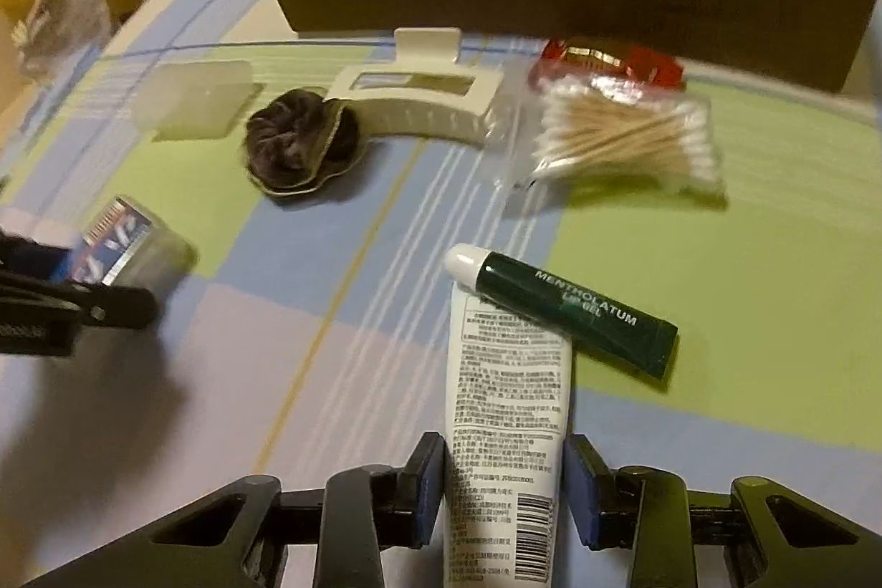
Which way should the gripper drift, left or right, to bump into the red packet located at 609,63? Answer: Right.
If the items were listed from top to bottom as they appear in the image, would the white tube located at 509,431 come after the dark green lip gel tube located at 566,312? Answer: Yes.
